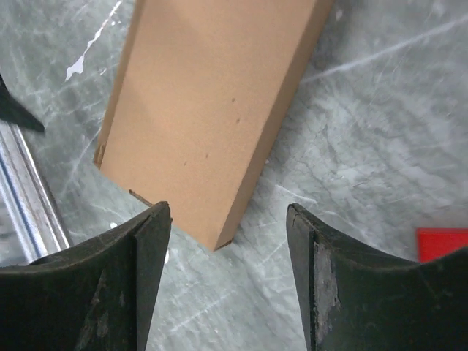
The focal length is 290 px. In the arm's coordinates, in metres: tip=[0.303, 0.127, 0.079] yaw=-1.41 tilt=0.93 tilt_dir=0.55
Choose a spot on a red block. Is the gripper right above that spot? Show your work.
Red block: at (436, 241)
Spot straight below the gripper: (278, 192)
Offset right in the image ≈ 0.097 m
Offset up in the image ≈ -0.023 m
Image right, in the arm's axes = (cos(yaw), sin(yaw)) = (cos(-1.41), sin(-1.41)) = (0.160, -0.987)
Image up, in the arm's axes = (-sin(yaw), cos(yaw)) = (0.987, 0.160)
Move = offset right · image right + offset up · image up = 0.097 · (0.160, -0.987) + (-0.023) · (0.987, 0.160) = (-0.007, -0.099) m
Target = tip + move = (0.303, 0.127) + (-0.007, -0.099) = (0.296, 0.028) m
Distance to move = √((-0.007)² + (-0.099)²) = 0.099 m
Lined up (within 0.02 m)? 0.099 ≥ 0.02, so no
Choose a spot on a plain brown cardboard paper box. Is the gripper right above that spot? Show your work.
Plain brown cardboard paper box: at (210, 71)
Spot straight below the gripper: (278, 192)
Offset right in the image ≈ -0.038 m
Offset up in the image ≈ 0.083 m
Image right, in the arm's axes = (cos(yaw), sin(yaw)) = (cos(-1.41), sin(-1.41)) = (0.160, -0.987)
Image up, in the arm's axes = (-sin(yaw), cos(yaw)) = (0.987, 0.160)
Move = offset right · image right + offset up · image up = -0.038 · (0.160, -0.987) + 0.083 · (0.987, 0.160) = (0.076, 0.051) m
Target = tip + move = (0.303, 0.127) + (0.076, 0.051) = (0.379, 0.178) m
Distance to move = √(0.076² + 0.051²) = 0.092 m
Lined up (within 0.02 m)? 0.092 ≥ 0.02, so no
